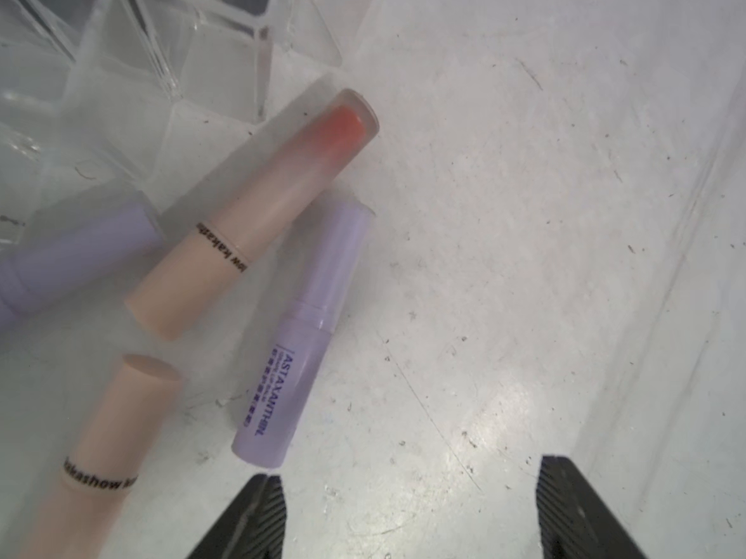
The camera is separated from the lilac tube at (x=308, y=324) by 13 cm.
